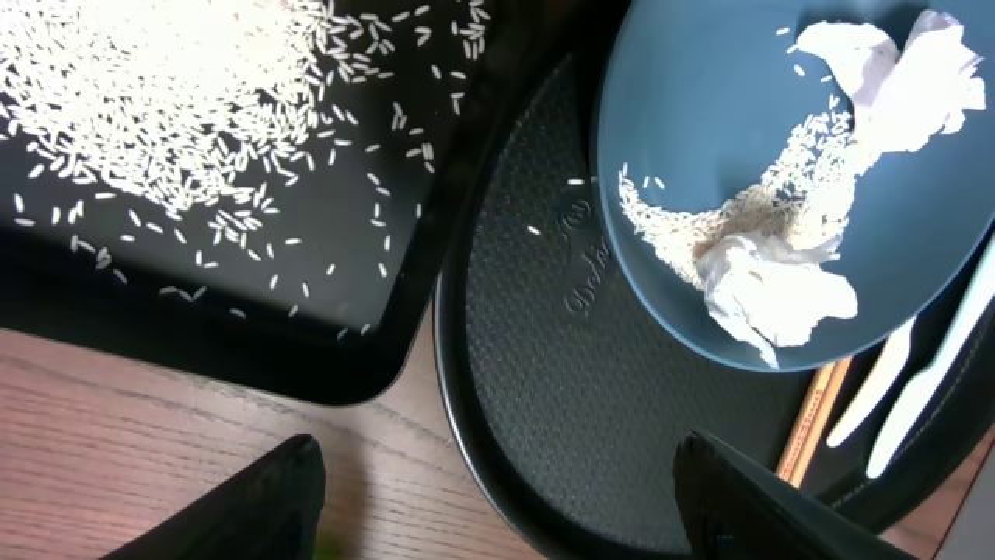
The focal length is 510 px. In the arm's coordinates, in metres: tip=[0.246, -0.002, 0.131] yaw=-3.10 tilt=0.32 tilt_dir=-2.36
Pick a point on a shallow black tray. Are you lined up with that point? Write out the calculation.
Shallow black tray: at (204, 296)
Spot straight below the gripper: (428, 289)
Offset right in the image ≈ -0.091 m
Offset up in the image ≈ -0.001 m
Image right, in the arm's axes = (cos(yaw), sin(yaw)) = (cos(-3.10), sin(-3.10)) = (-0.999, -0.042)
Image up, in the arm's axes = (-sin(yaw), cos(yaw)) = (0.042, -0.999)
Move = offset right · image right + offset up · image up = -0.091 · (-0.999, -0.042) + (-0.001) · (0.042, -0.999) = (0.091, 0.005) m
New position = tip + move = (0.246, -0.002) + (0.091, 0.005) = (0.337, 0.003) m
Length of the move = √(0.091² + 0.005²) = 0.091 m
Lined up (within 0.02 m)? 0.091 ≥ 0.02, so no
